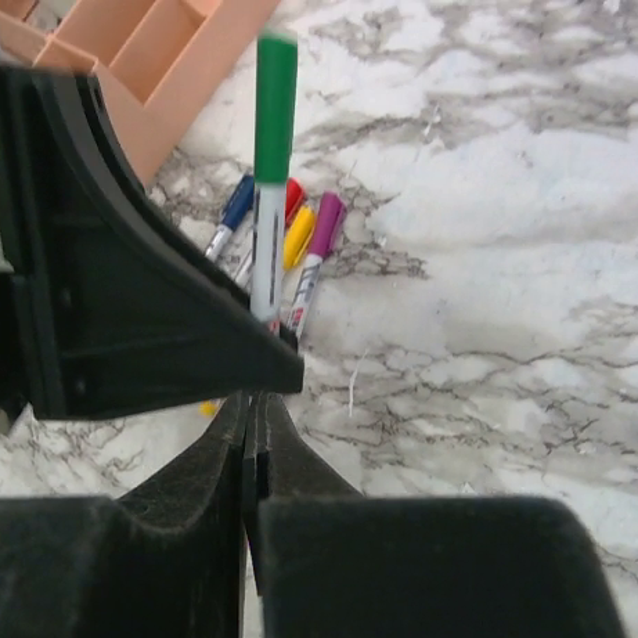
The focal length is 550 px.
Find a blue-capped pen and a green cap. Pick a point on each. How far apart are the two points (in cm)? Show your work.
Blue-capped pen: pixel (237, 208), depth ≈ 36.1 cm
Green cap: pixel (277, 49), depth ≈ 15.0 cm
Gap across the image ≈ 2.7 cm
Depth gap = 36.1 − 15.0 = 21.1 cm
Distance = √(gap across the image² + depth gap²) = √(2.7² + 21.1²) = 21.3 cm
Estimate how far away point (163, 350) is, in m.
0.17
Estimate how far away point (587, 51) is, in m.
0.30
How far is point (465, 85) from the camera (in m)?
0.33
